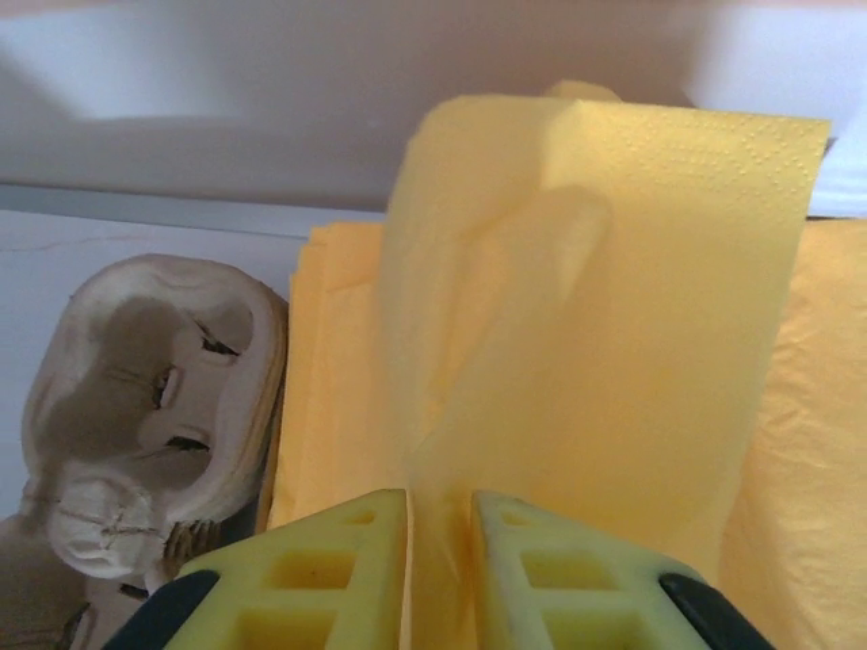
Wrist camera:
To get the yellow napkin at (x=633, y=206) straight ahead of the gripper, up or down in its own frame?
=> Shift up.
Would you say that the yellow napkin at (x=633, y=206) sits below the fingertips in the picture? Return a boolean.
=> False.
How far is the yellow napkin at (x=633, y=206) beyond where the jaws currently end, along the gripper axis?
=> 62 mm in the pointing direction.
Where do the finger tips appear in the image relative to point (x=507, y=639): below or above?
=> The finger tips appear above point (x=507, y=639) in the image.
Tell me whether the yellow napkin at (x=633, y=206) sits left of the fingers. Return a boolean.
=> false
